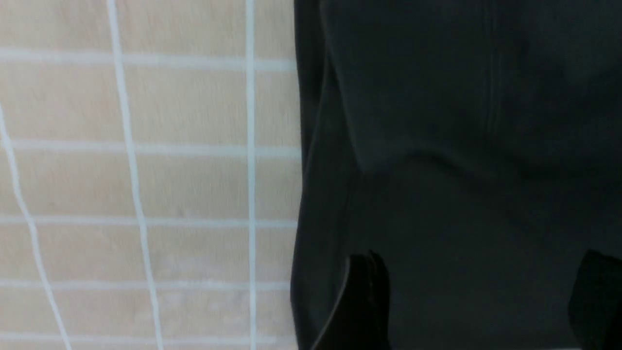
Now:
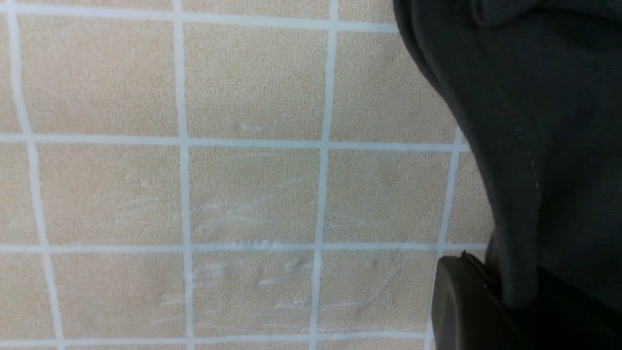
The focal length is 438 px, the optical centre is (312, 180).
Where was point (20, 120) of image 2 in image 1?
[25, 220]
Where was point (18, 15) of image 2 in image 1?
[14, 154]
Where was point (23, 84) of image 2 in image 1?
[24, 198]
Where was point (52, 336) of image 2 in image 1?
out of view
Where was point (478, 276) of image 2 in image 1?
on the gripper
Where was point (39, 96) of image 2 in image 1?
[37, 205]
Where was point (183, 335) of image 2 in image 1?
out of view
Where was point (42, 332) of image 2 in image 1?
out of view
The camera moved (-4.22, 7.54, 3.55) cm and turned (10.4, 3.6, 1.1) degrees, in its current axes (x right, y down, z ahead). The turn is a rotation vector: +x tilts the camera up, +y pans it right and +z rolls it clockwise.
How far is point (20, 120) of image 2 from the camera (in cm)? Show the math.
Same point in image 1: (25, 220)
Lens distortion: small
Without the rotation = (25, 220) rotated by (-10.4, -3.6, -1.1) degrees = (-26, 313)
Disparity in y = 313 - 120 = 193 px
Pixels from centre = 313 - 180 = 133 px
Depth = (focal length * move down - pixels from centre * move ahead) / disparity = (438 * 7.54 - 133 * 3.55) / 193 = (3302.52 - 472.15) / 193 = 2830.37 / 193 = 14.7 cm
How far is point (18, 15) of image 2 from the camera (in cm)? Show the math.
Same point in image 1: (14, 154)
Lens distortion: small
Without the rotation = (14, 154) rotated by (-10.4, -3.6, -1.1) degrees = (-30, 241)
Disparity in y = 241 - 15 = 226 px
Pixels from centre = 241 - 180 = 61 px
Depth = (focal length * move down - pixels from centre * move ahead) / disparity = (438 * 7.54 - 61 * 3.55) / 226 = (3302.52 - 216.55) / 226 = 3085.97 / 226 = 13.7 cm
